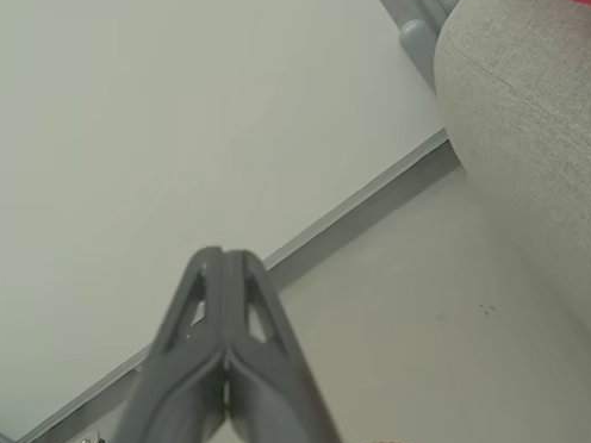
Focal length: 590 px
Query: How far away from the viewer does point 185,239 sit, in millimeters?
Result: Around 858 mm.
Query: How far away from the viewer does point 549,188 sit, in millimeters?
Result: Around 353 mm.
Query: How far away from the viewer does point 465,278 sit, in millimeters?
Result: Around 752 mm.
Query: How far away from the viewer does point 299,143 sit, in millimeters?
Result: Around 819 mm.
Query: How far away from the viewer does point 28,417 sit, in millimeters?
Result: Around 979 mm.
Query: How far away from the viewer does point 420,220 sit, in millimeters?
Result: Around 869 mm.
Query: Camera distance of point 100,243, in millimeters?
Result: Around 835 mm.
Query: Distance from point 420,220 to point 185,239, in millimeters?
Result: Around 340 mm.
